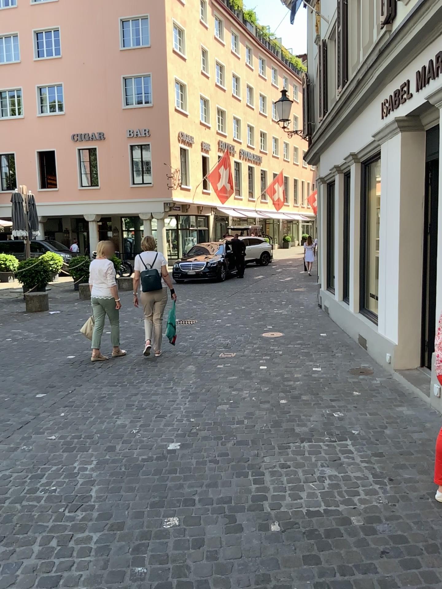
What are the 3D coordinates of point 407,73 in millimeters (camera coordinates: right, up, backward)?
(1797, 2124, -4762)

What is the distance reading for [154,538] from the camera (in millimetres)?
2607

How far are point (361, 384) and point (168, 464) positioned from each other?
2350mm

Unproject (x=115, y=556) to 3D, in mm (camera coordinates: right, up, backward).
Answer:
(-538, -1331, -2477)

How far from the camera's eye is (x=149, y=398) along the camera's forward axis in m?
4.89

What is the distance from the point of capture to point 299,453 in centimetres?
351

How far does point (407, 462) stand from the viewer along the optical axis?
330 cm

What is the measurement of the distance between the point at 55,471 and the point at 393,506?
7.30 feet

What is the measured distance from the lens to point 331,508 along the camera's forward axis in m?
2.79

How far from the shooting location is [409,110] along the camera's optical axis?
4.50 metres

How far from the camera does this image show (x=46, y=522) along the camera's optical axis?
2801 mm

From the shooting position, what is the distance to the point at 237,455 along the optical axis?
3518 millimetres

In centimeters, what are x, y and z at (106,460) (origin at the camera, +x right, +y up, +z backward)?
(-84, -121, -356)

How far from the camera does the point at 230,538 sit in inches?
101
